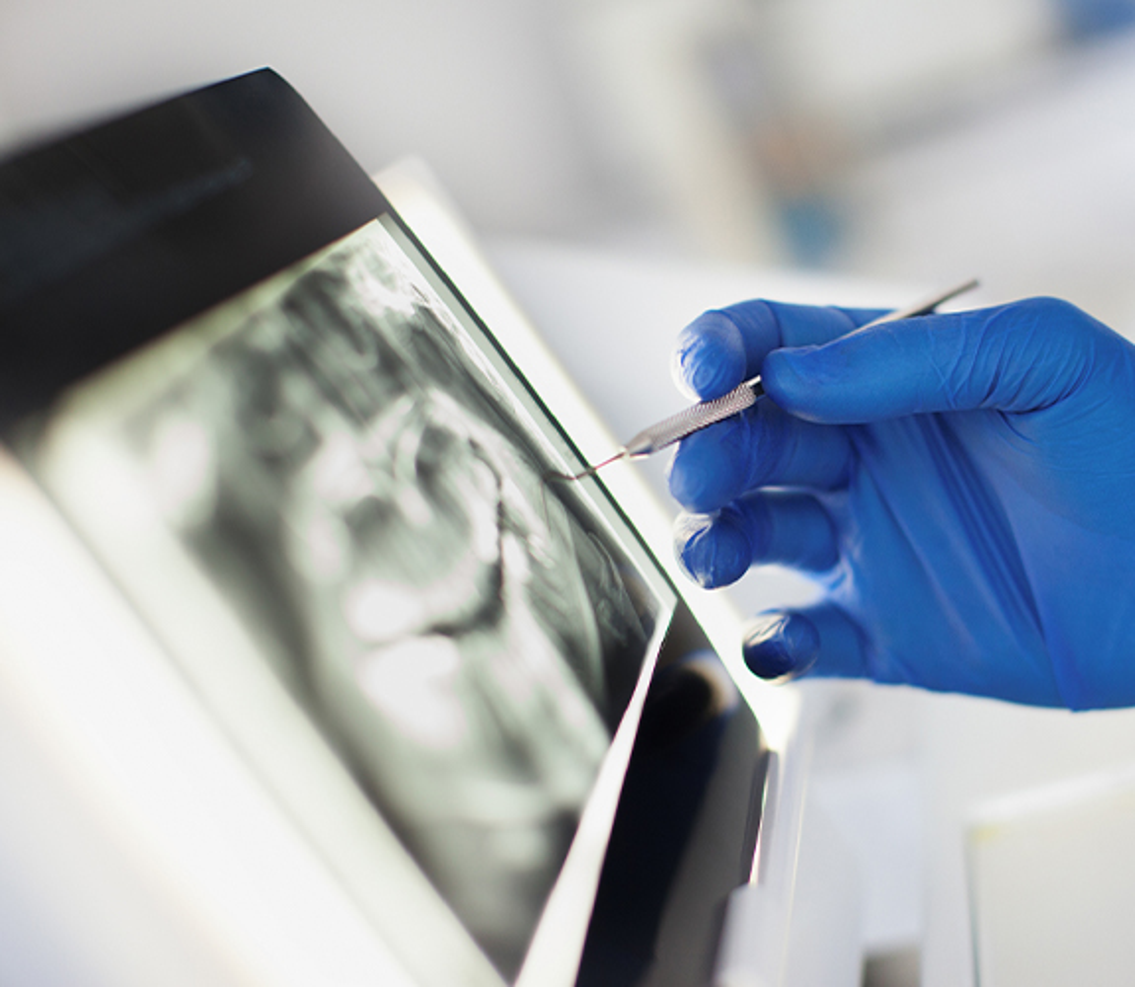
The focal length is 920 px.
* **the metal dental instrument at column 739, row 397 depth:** 22.7 cm
